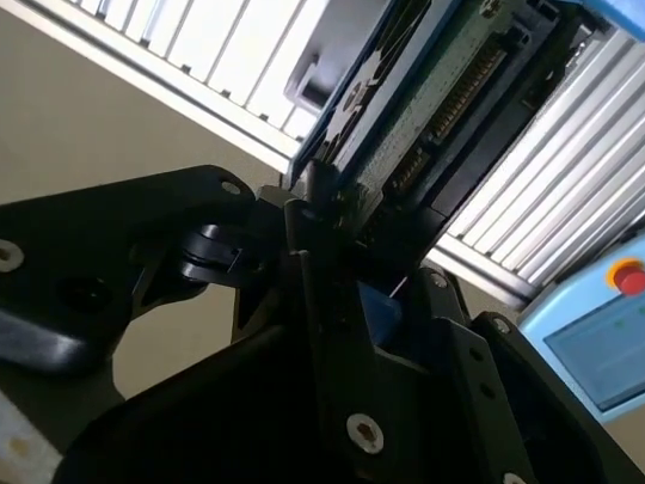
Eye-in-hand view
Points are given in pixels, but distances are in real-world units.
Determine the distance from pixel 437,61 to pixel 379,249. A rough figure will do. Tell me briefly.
About 5 centimetres apart.

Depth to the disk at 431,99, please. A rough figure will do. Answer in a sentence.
I'd estimate 12 centimetres.

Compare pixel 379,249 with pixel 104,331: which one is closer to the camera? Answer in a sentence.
It's pixel 104,331.

